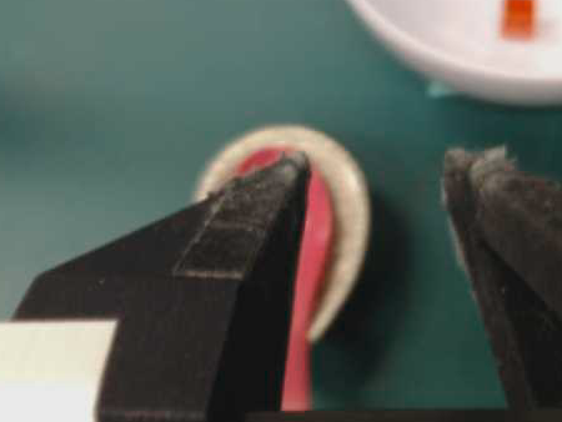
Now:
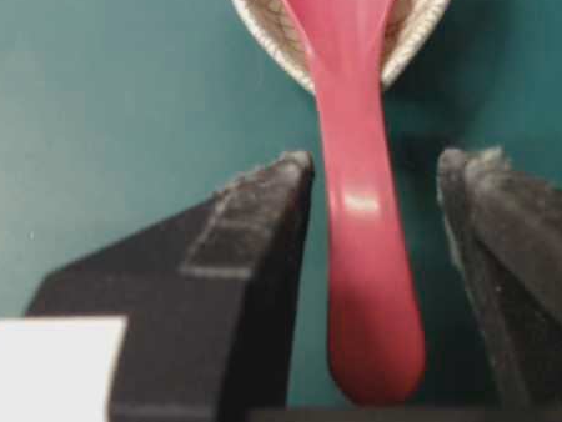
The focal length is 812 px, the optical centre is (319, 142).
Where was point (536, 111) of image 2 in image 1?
[424, 347]
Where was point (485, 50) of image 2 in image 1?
[389, 300]
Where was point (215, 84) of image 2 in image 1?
hidden
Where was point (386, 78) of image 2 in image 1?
[309, 337]
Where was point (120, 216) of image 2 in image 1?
out of view
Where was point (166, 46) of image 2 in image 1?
hidden
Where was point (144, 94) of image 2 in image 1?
hidden
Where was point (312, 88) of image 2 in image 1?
hidden
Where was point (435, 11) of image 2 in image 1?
[344, 286]
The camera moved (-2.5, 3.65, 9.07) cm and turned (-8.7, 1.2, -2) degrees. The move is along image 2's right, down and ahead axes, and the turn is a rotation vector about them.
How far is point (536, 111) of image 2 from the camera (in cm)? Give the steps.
In image 1: (424, 347)
Lens distortion: small
Corrected for the turn = (424, 347) rotated by (8.7, -1.2, 2) degrees = (399, 223)
Shift in x = 399 - 536 = -137 px
Pixels from centre = 399 - 319 = 80 px
Depth = (focal length × move right - pixels from centre × move ahead) / shift = (812 × (-2.5) - 80 × 9.07) / (-137) = (-2030 - 725.6) / (-137) = -2755.6 / (-137) = 20.1 cm
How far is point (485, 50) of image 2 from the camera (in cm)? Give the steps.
In image 1: (389, 300)
Lens distortion: small
Corrected for the turn = (389, 300) rotated by (8.7, -1.2, 2) degrees = (367, 177)
Shift in y = 177 - 50 = 127 px
Pixels from centre = 177 - 142 = 35 px
Depth = (focal length × move down - pixels from centre × move ahead) / shift = (812 × 3.65 - 35 × 9.07) / 127 = (2963.8 - 317.45) / 127 = 2646.35 / 127 = 20.8 cm
